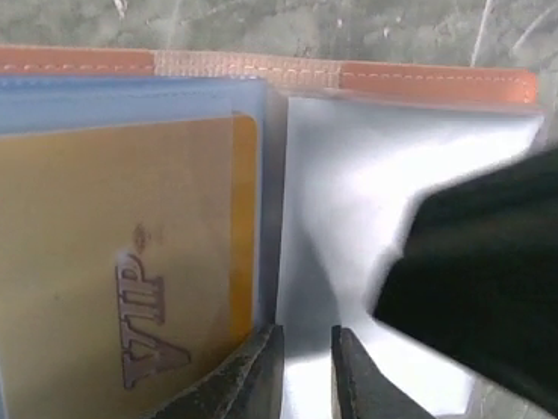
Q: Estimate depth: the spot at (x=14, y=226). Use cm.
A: 11.8
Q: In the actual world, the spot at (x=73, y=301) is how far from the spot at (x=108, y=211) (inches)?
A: 0.8
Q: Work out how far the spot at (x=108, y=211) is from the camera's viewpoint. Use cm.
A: 12.5
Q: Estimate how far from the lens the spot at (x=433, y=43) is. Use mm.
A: 149
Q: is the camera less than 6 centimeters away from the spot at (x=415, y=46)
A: No.
